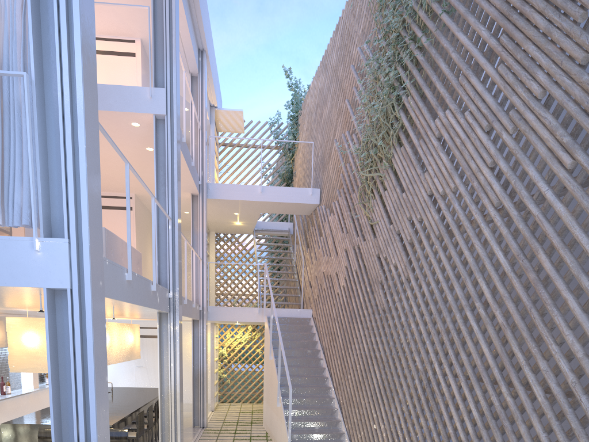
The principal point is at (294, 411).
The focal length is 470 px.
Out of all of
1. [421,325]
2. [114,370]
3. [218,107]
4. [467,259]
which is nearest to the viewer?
[467,259]

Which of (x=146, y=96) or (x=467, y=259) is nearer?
(x=467, y=259)

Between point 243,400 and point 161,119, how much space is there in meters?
4.62

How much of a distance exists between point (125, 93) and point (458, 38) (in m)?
2.15

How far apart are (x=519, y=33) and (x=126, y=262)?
8.95 ft

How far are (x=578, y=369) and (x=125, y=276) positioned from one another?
2003 millimetres

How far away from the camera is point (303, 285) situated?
19.8 feet

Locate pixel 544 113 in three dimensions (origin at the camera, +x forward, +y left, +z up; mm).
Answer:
(1766, -935, 1113)

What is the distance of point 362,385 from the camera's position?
12.5 feet

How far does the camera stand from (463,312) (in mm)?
5226

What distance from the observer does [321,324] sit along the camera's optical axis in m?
5.18

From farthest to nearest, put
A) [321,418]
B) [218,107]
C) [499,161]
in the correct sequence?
[218,107] > [321,418] > [499,161]

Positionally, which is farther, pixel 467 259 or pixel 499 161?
pixel 467 259

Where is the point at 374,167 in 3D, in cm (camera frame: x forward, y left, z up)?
(323, -55, 166)

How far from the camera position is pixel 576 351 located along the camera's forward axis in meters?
1.62

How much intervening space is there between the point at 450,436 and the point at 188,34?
169 inches

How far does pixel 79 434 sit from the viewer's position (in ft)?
5.65

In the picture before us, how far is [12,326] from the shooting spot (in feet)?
11.7

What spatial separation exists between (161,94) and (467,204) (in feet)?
7.51

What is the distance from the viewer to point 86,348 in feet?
5.54

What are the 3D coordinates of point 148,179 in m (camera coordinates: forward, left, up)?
(4.65, 1.43, 2.27)

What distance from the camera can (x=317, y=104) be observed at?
5.50 metres

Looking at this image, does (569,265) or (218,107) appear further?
(218,107)
